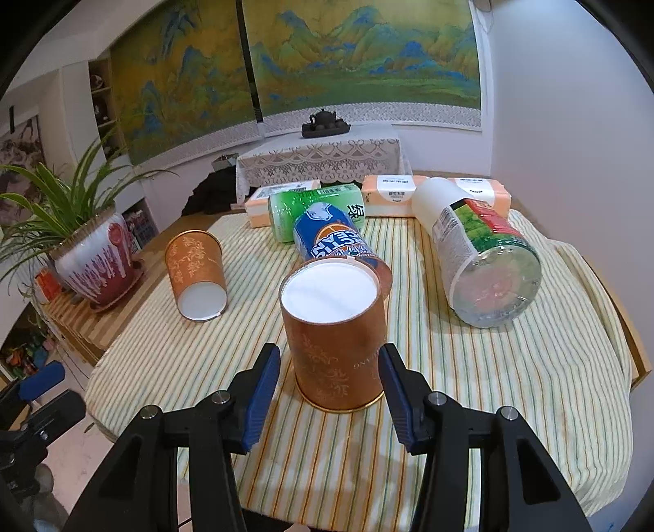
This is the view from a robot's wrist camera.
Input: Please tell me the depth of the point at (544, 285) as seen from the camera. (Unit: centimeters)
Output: Maybe 21.0 cm.
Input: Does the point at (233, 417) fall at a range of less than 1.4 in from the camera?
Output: no
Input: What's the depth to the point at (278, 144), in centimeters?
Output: 108.8 cm or so.
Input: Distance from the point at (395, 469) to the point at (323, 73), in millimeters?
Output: Roughly 1791 mm.
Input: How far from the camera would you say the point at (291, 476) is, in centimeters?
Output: 12.3 cm.
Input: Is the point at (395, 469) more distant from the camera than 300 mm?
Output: no
